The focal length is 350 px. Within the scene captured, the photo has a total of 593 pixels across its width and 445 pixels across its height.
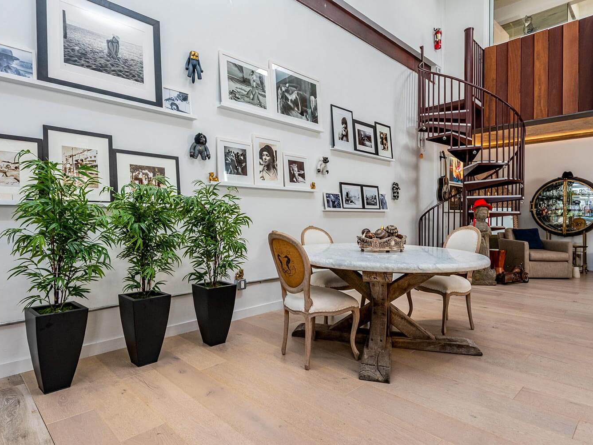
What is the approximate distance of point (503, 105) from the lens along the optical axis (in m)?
6.07

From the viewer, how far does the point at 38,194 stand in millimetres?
1863

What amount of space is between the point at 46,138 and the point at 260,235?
1.94 m

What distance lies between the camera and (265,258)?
11.9 feet

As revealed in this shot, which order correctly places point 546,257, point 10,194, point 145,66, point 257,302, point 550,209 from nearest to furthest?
point 10,194 < point 145,66 < point 257,302 < point 546,257 < point 550,209

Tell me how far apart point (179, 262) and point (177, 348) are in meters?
0.64

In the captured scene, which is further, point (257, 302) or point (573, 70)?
point (573, 70)

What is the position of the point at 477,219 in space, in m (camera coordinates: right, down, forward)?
(2.72, -0.05, 5.39)

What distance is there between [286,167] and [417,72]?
365cm

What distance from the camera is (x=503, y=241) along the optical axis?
583 centimetres

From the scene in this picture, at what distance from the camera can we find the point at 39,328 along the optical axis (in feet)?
5.91

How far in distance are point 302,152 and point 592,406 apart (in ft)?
10.4

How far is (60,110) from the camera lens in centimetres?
234

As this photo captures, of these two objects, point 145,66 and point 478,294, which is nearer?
point 145,66

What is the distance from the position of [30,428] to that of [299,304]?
56.9 inches

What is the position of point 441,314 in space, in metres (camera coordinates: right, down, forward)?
(1.42, 0.90, 3.51)

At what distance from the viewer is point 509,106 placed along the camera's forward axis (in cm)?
531

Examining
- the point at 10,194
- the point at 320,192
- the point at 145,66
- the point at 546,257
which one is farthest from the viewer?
the point at 546,257

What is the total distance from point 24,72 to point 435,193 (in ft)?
20.1

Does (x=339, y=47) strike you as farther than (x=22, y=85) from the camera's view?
Yes

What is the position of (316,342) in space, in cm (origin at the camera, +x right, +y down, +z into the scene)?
(15, 92, 269)

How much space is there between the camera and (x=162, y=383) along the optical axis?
199 centimetres

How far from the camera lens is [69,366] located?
6.30 ft
